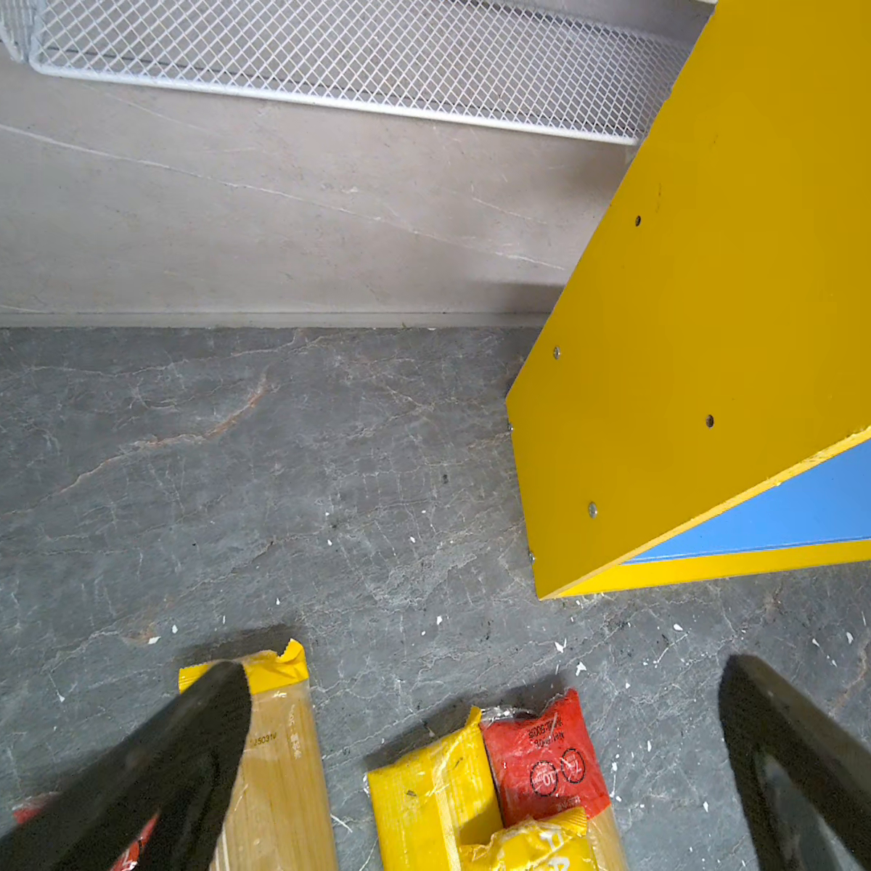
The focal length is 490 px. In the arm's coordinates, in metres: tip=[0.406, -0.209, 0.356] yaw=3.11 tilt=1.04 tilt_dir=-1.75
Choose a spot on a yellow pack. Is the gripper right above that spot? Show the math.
Yellow pack: pixel (432, 793)
Going straight down, the gripper lands at: (377, 726)
Gap right in the picture ≈ 0.041 m
Gap up in the picture ≈ -0.039 m
Picture right, in the arm's axes = (cos(yaw), sin(yaw)) = (cos(3.11), sin(3.11)) = (-1.000, 0.032)
Picture up, in the arm's axes = (-sin(yaw), cos(yaw)) = (-0.032, -1.000)
Move = gap right × picture right + gap up × picture up = 0.041 × (-1.000, 0.032) + (-0.039) × (-0.032, -1.000) = (-0.040, 0.040) m
Goal = tip + move = (0.406, -0.209) + (-0.040, 0.040) = (0.366, -0.169) m
Distance to move = √((-0.040)² + 0.040²) = 0.057 m
Lined up (within 0.02 m)? 0.057 ≥ 0.02, so no
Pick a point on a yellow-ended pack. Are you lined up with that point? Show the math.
Yellow-ended pack: pixel (278, 829)
Going straight down, the gripper lands at: (377, 726)
Gap right in the picture ≈ -0.057 m
Gap up in the picture ≈ -0.053 m
Picture right, in the arm's axes = (cos(yaw), sin(yaw)) = (cos(3.11), sin(3.11)) = (-1.000, 0.032)
Picture up, in the arm's axes = (-sin(yaw), cos(yaw)) = (-0.032, -1.000)
Move = gap right × picture right + gap up × picture up = -0.057 × (-1.000, 0.032) + (-0.053) × (-0.032, -1.000) = (0.059, 0.051) m
Goal = tip + move = (0.406, -0.209) + (0.059, 0.051) = (0.465, -0.158) m
Distance to move = √(0.059² + 0.051²) = 0.078 m
Lined up (within 0.02 m)? 0.078 ≥ 0.02, so no
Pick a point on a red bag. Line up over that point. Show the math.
Red bag: pixel (544, 763)
Going straight down, the gripper lands at: (377, 726)
Gap right in the picture ≈ 0.124 m
Gap up in the picture ≈ -0.024 m
Picture right, in the arm's axes = (cos(yaw), sin(yaw)) = (cos(3.11), sin(3.11)) = (-1.000, 0.032)
Picture up, in the arm's axes = (-sin(yaw), cos(yaw)) = (-0.032, -1.000)
Move = gap right × picture right + gap up × picture up = 0.124 × (-1.000, 0.032) + (-0.024) × (-0.032, -1.000) = (-0.123, 0.028) m
Goal = tip + move = (0.406, -0.209) + (-0.123, 0.028) = (0.283, -0.181) m
Distance to move = √((-0.123)² + 0.028²) = 0.126 m
Already lined up (within 0.02 m)? 0.126 ≥ 0.02, so no
